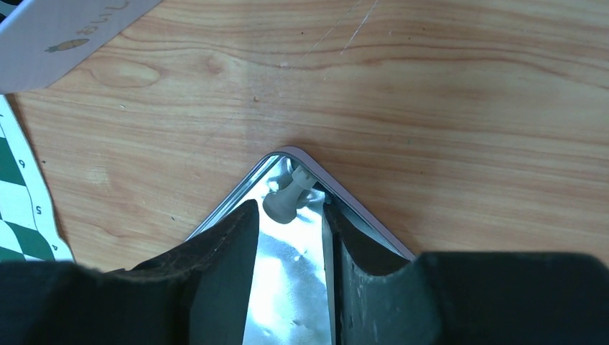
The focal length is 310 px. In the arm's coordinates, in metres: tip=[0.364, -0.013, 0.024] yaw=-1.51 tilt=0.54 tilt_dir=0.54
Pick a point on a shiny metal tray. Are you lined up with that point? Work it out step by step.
Shiny metal tray: at (288, 314)
Spot straight below the gripper: (290, 206)
Error right in the image ~ -0.007 m
Error up in the image ~ -0.082 m
Image right, in the arm's axes = (cos(yaw), sin(yaw)) = (cos(-1.51), sin(-1.51)) = (0.061, -0.998)
Image up, in the arm's axes = (-sin(yaw), cos(yaw)) = (0.998, 0.061)
Move = error right * image right + error up * image up = -0.007 * (0.061, -0.998) + (-0.082) * (0.998, 0.061) = (-0.082, 0.002) m
New position = tip + move = (0.364, -0.013) + (-0.082, 0.002) = (0.282, -0.011) m
Length of the move = sqrt((-0.082)**2 + 0.002**2) = 0.082 m
Lined up (within 0.02 m)? 0.082 >= 0.02, so no
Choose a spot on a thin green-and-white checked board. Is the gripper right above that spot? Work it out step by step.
Thin green-and-white checked board: at (30, 241)
Spot straight below the gripper: (290, 206)
Error right in the image ~ -0.228 m
Error up in the image ~ -0.071 m
Image right, in the arm's axes = (cos(yaw), sin(yaw)) = (cos(-1.51), sin(-1.51)) = (0.061, -0.998)
Image up, in the arm's axes = (-sin(yaw), cos(yaw)) = (0.998, 0.061)
Move = error right * image right + error up * image up = -0.228 * (0.061, -0.998) + (-0.071) * (0.998, 0.061) = (-0.085, 0.223) m
New position = tip + move = (0.364, -0.013) + (-0.085, 0.223) = (0.279, 0.210) m
Length of the move = sqrt((-0.085)**2 + 0.223**2) = 0.239 m
Lined up (within 0.02 m)? 0.239 >= 0.02, so no
